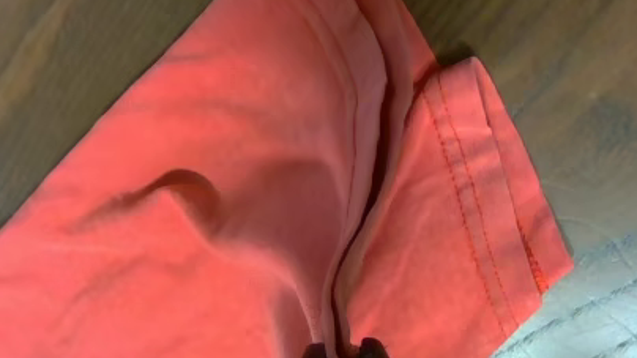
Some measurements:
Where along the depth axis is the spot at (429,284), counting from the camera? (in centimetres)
~19.6 centimetres.
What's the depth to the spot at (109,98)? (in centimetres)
~23.9 centimetres.
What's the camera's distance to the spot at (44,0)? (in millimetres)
~241 millimetres.
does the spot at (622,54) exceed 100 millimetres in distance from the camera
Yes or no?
Yes.
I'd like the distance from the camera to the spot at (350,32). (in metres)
~0.189 metres.
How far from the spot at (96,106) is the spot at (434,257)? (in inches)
~6.6 inches.
